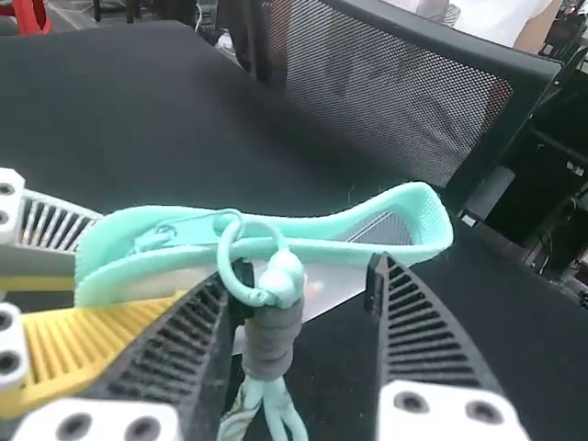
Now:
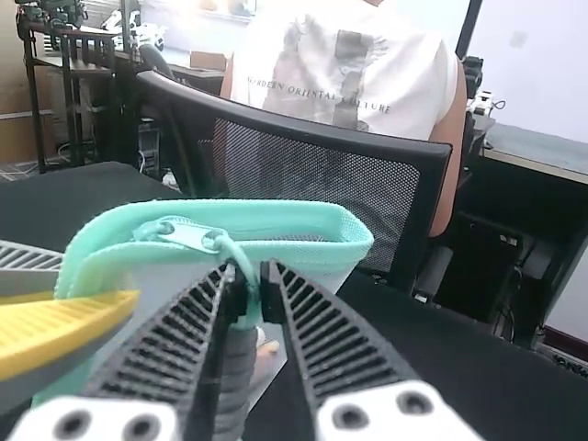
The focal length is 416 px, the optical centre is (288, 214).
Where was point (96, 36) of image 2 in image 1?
out of view
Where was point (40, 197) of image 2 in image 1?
[97, 51]
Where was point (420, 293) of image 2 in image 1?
[469, 214]
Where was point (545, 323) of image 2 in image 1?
[582, 259]
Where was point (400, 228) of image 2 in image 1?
[469, 144]
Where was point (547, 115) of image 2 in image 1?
out of view
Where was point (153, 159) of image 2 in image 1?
[211, 16]
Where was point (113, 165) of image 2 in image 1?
[172, 24]
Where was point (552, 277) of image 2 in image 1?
out of view
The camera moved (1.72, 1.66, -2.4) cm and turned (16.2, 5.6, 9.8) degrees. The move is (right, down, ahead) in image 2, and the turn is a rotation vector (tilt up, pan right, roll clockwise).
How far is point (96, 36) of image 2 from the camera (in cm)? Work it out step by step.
Match in image 1: out of view, so can't triangulate
Depth by eye ≈ 247.7 cm
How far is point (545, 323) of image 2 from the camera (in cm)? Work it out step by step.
Match in image 1: (582, 259)
Lens distortion: small
Corrected for the turn = (582, 259) rotated by (-16.2, -5.6, -9.8) degrees = (552, 329)
Shift in x = 552 - 545 = 7 px, too small to triangulate
Depth by eye ≈ 184.1 cm
